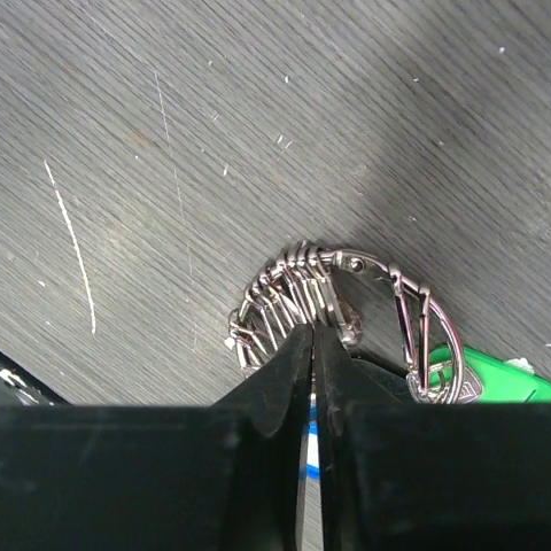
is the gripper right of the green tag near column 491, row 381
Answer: no
